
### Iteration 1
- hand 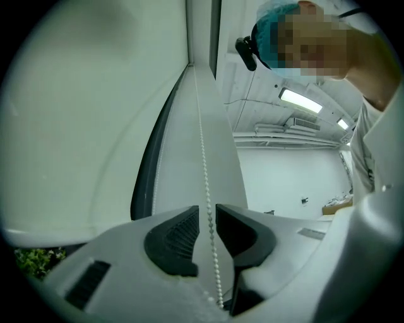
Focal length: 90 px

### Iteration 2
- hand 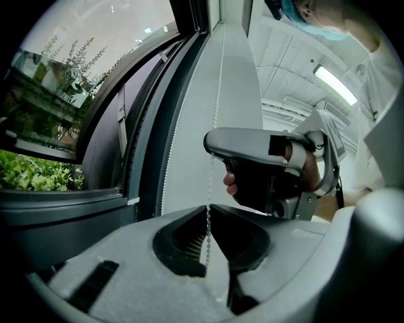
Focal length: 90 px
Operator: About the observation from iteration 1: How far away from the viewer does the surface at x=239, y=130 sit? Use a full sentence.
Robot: The surface at x=239, y=130 is at a depth of 200.8 centimeters.
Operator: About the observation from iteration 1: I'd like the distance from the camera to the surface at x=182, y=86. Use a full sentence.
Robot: The estimated depth of the surface at x=182, y=86 from the camera is 45.9 centimeters.
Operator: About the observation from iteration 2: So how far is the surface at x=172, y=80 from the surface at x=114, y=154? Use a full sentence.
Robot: The 3D distance between the surface at x=172, y=80 and the surface at x=114, y=154 comes to 28.8 centimeters.
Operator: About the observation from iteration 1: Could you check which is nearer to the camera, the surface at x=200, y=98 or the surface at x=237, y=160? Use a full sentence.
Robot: Between the surface at x=200, y=98 and the surface at x=237, y=160, the lens is nearest to the surface at x=237, y=160.
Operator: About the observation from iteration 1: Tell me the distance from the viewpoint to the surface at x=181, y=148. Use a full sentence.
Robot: Seen from the camera, the surface at x=181, y=148 lies at a depth of 26.8 centimeters.
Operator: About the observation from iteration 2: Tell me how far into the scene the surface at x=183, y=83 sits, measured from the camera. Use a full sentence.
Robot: The picture puts the surface at x=183, y=83 at a depth of 22.9 centimeters.
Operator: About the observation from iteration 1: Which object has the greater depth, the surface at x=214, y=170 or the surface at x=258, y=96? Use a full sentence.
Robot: Given the surface at x=214, y=170 and the surface at x=258, y=96, the farther one from the lens is the surface at x=258, y=96.
